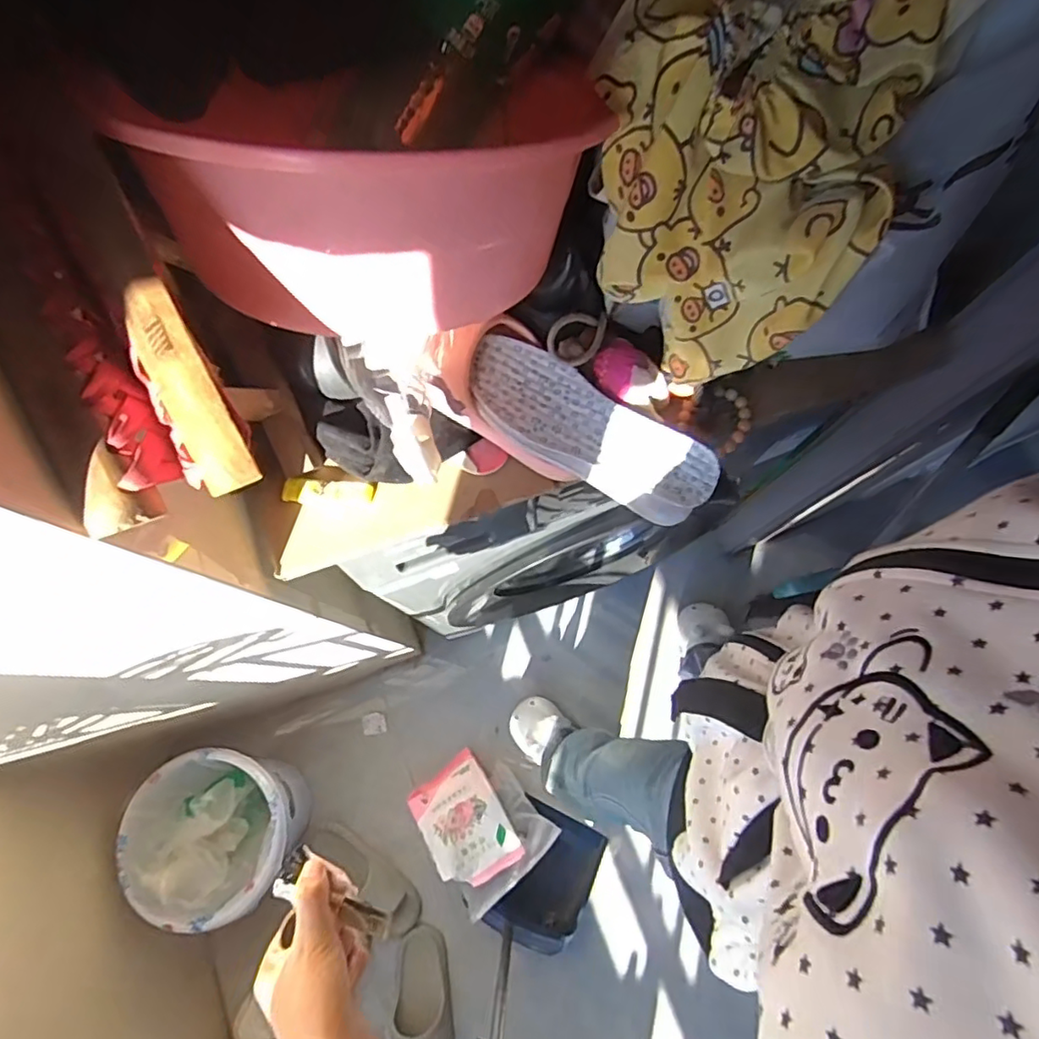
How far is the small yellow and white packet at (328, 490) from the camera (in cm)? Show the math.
Opposite edges: (282, 489), (376, 489)
Real size ≈ 8.9 cm
Size in pixels = 376 − 282 = 94 px
Focal length ≈ 610 px
Depth = focal length × real size ÷ size in pixels = 610 × 8.9 ÷ 94 = 57.8 cm
